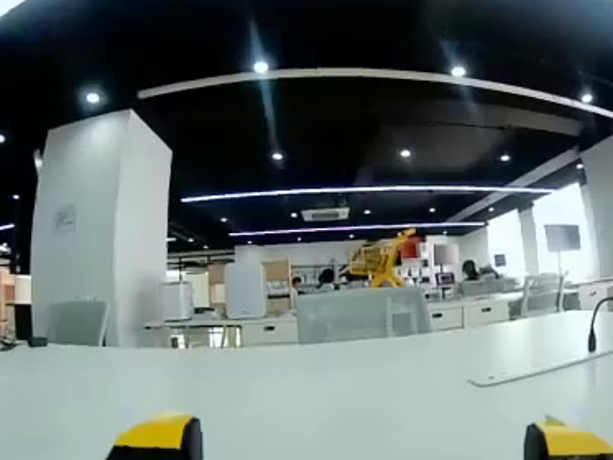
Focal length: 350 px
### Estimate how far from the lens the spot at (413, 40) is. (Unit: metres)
approximately 2.491 m

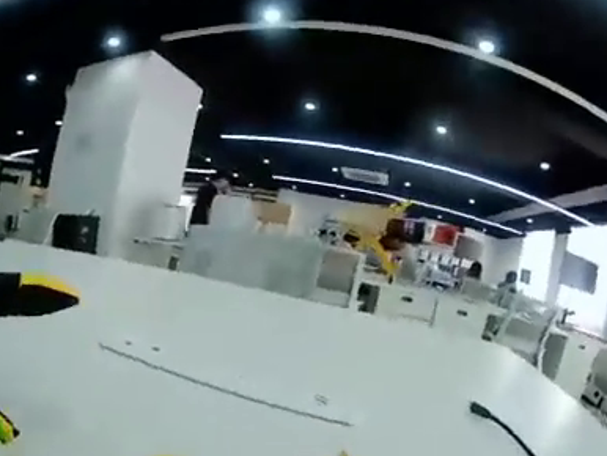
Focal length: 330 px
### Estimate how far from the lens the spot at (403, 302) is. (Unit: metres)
approximately 2.175 m

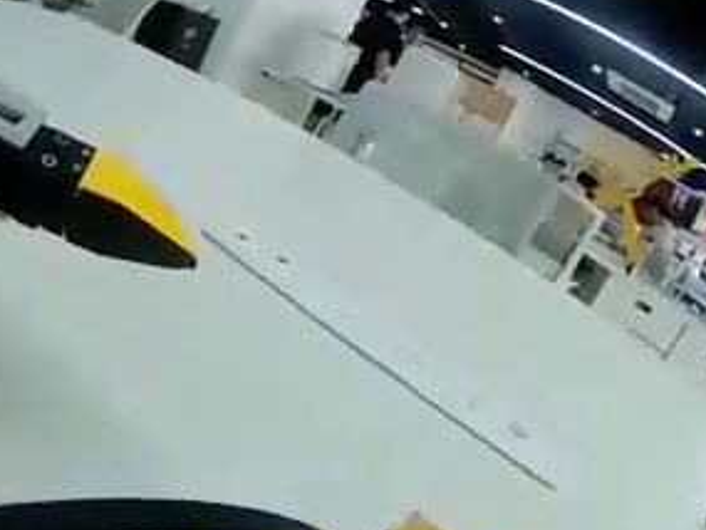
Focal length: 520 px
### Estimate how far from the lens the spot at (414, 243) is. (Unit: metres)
approximately 0.631 m

